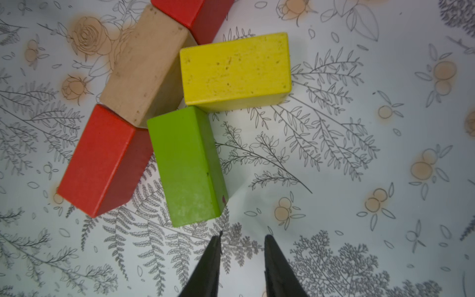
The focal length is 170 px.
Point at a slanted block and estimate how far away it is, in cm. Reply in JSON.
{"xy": [112, 153], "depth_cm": 10.0}
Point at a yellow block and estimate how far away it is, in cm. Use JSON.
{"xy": [236, 73], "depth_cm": 9.1}
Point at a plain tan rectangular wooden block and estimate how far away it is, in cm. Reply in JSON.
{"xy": [142, 93], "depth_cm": 9.7}
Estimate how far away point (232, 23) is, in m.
0.120
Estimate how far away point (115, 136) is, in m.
0.099
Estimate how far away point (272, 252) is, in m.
0.078
